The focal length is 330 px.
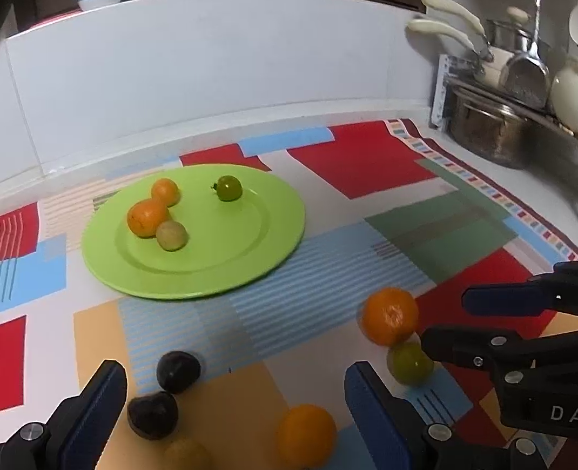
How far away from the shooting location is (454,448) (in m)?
0.063

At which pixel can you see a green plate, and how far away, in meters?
[271, 240], 0.292 meters

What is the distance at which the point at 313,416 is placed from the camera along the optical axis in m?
0.152

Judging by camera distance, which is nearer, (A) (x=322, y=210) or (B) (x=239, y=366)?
(B) (x=239, y=366)

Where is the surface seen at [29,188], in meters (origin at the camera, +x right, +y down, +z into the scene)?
(-0.335, -0.074, 0.337)

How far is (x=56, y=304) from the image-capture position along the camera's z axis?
0.233 metres

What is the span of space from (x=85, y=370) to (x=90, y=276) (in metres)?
0.105

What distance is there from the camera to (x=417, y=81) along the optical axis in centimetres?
59.4

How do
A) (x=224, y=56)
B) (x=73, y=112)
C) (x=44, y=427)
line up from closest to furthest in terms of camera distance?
(x=44, y=427) < (x=73, y=112) < (x=224, y=56)

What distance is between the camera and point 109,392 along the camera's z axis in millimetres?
85

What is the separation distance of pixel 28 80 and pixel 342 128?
46.8cm

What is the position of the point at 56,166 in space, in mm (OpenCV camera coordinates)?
(-303, -103, 359)

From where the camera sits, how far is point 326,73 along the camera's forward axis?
1.624ft

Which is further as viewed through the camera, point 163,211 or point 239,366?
point 163,211

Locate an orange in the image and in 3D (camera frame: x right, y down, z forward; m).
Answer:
(307, 437), at (0.012, 0.099, 0.143)

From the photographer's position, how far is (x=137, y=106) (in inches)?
15.02

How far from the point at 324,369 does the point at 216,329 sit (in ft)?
0.269

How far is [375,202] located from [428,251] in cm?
9.4

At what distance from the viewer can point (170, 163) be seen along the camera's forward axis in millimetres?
416
